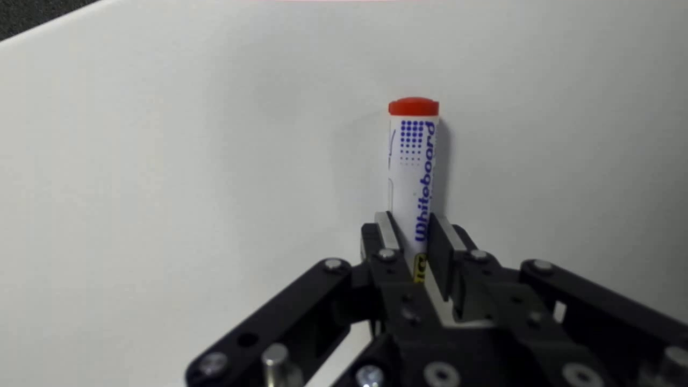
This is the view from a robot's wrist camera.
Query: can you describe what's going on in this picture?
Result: a black robot gripper has its fingers around a whiteboard marker with a red end. the marker is over a plain white surface, and a bit of dark floor or background shows in the top left corner.
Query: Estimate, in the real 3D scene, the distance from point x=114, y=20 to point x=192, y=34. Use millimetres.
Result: 34 mm
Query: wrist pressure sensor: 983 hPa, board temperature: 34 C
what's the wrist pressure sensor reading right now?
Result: the wrist pressure sensor reads 983 hPa.
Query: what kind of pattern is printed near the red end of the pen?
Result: there's a grid of small blue dots that get smaller along the barrel.
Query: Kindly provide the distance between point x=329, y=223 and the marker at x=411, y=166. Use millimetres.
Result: 51 mm
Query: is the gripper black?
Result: yep, mostly black
